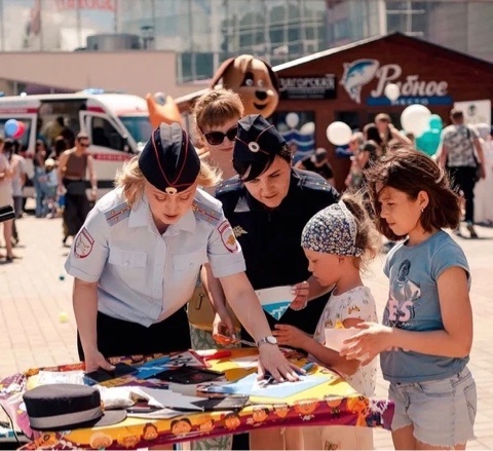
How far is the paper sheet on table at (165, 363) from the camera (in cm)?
346.5
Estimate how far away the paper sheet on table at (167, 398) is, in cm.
299.6
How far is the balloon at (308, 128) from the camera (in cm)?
2210.9
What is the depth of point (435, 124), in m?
17.219
